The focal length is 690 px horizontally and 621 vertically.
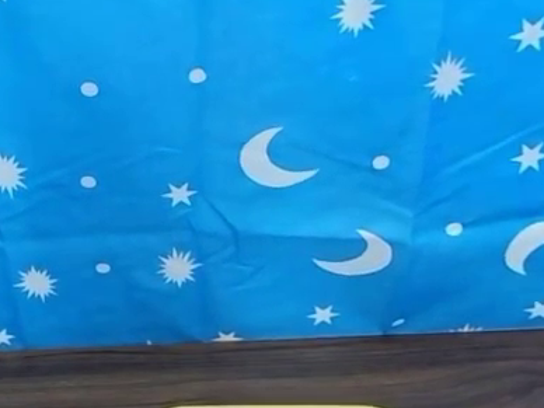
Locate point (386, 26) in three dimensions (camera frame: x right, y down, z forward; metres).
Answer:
(0.083, -0.150, 0.558)

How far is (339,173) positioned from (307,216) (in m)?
0.054

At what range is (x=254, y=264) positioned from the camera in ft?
2.304

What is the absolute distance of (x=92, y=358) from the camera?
2.436ft

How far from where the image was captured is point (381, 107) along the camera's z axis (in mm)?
599

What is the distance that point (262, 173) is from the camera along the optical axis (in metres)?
0.627

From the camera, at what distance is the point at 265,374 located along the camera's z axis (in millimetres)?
745

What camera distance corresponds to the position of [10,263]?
656mm

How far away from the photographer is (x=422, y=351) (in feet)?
2.585

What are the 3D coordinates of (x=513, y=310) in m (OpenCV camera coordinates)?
(0.230, 0.116, 0.781)

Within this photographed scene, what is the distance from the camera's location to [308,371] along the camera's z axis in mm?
751

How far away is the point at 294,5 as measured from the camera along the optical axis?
524mm

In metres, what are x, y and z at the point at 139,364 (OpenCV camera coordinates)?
(-0.140, 0.192, 0.738)
